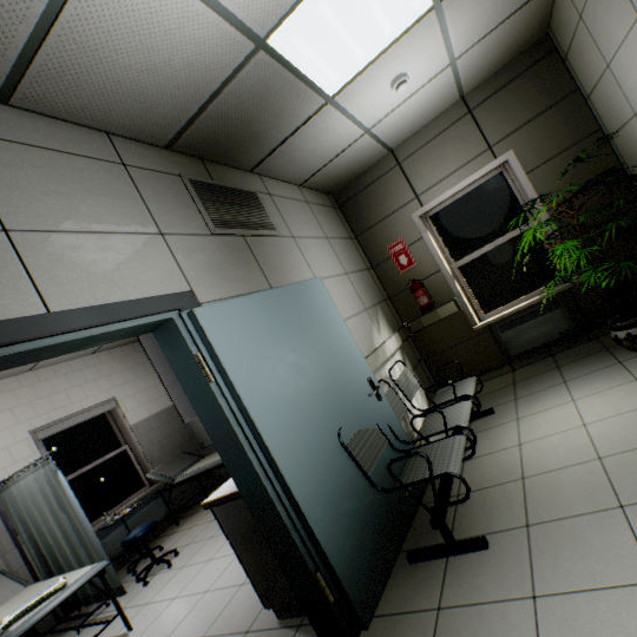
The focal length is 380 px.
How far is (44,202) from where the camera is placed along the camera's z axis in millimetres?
1868

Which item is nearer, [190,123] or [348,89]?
[190,123]

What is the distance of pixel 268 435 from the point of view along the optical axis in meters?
2.13

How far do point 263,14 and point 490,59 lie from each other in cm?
297

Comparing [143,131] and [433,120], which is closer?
[143,131]

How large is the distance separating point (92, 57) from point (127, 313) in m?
1.25

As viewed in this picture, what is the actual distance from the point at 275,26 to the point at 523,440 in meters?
3.47

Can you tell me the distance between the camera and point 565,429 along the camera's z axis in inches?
113

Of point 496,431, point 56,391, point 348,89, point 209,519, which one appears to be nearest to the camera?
point 348,89

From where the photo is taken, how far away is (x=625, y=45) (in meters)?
2.79

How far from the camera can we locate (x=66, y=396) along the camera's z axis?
6.30 metres

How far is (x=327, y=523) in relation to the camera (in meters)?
2.16

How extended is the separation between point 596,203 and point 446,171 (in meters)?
1.72

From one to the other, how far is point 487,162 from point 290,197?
2.43m

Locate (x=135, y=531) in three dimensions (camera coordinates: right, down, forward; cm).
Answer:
(-228, 268, 479)

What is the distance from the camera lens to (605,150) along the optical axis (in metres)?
4.00

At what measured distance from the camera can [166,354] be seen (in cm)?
222

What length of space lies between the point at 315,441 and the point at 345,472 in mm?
311

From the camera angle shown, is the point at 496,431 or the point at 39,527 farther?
the point at 39,527

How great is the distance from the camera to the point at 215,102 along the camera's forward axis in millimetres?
2597

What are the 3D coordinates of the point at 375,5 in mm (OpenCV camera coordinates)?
(378, -2029, 2483)

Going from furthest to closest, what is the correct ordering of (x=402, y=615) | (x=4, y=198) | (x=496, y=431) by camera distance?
(x=496, y=431) > (x=402, y=615) > (x=4, y=198)

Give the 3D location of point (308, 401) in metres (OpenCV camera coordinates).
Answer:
(-0.06, 0.56, 2.50)
